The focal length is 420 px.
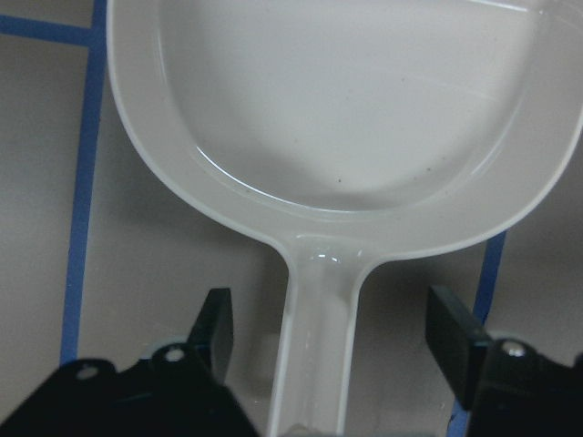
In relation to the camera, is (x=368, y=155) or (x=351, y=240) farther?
(x=368, y=155)

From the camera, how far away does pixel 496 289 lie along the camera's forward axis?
0.243 m

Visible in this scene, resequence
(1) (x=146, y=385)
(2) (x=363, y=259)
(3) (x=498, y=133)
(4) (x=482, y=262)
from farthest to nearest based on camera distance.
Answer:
(4) (x=482, y=262) → (3) (x=498, y=133) → (2) (x=363, y=259) → (1) (x=146, y=385)

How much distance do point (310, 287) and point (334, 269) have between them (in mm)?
15

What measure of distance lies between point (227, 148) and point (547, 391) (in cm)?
17.1

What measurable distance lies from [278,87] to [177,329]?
0.145m

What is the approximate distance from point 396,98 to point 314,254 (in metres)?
0.095

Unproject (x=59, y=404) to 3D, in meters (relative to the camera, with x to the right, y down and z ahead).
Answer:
(-0.051, 0.040, 0.090)

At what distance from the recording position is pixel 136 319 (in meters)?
0.238

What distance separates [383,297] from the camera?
0.793ft

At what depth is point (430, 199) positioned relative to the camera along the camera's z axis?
22.1 centimetres

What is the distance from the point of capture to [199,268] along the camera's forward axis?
0.780ft

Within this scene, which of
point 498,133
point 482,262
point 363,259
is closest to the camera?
point 363,259

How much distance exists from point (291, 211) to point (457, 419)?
0.507ft

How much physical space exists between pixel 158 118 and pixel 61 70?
8.2cm

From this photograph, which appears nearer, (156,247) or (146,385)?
(146,385)

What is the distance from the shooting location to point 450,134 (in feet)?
0.731

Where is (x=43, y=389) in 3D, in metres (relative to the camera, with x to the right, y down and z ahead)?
(-0.056, 0.038, 0.094)

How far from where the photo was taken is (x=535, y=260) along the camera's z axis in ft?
0.804

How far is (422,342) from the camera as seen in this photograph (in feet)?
0.796

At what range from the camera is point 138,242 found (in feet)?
0.777

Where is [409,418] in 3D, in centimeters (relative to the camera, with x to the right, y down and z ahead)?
(6.6, 11.6, 24.3)

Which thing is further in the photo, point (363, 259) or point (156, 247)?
point (156, 247)
